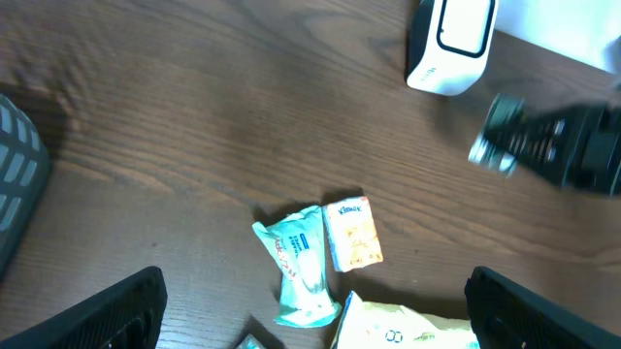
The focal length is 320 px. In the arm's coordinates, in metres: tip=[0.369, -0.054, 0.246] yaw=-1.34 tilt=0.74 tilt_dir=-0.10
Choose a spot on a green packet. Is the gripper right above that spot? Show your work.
Green packet: at (292, 238)
Where the gripper would land: (242, 259)
Offset right in the picture ~ 0.045 m
Offset up in the picture ~ 0.021 m
Picture right, in the arm's axes = (cos(yaw), sin(yaw)) = (cos(-1.34), sin(-1.34)) = (0.229, -0.973)
Picture up, in the arm's axes = (-sin(yaw), cos(yaw)) = (0.973, 0.229)
Move = offset right * picture right + offset up * picture up = 0.045 * (0.229, -0.973) + 0.021 * (0.973, 0.229) = (0.031, -0.039) m
New position = tip + move = (0.369, -0.054) + (0.031, -0.039) = (0.400, -0.093) m
Distance to move = sqrt(0.031**2 + (-0.039)**2) = 0.050 m
Lined up (within 0.02 m)? 0.050 >= 0.02, so no
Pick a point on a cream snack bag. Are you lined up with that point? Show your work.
Cream snack bag: at (352, 233)
Where the gripper would land: (242, 259)
Offset right in the picture ~ 0.111 m
Offset up in the picture ~ 0.029 m
Picture right, in the arm's axes = (cos(yaw), sin(yaw)) = (cos(-1.34), sin(-1.34)) = (0.229, -0.973)
Picture up, in the arm's axes = (-sin(yaw), cos(yaw)) = (0.973, 0.229)
Move = offset right * picture right + offset up * picture up = 0.111 * (0.229, -0.973) + 0.029 * (0.973, 0.229) = (0.054, -0.101) m
New position = tip + move = (0.369, -0.054) + (0.054, -0.101) = (0.423, -0.155) m
Distance to move = sqrt(0.054**2 + (-0.101)**2) = 0.115 m
Lined up (within 0.02 m)? 0.115 >= 0.02, so no
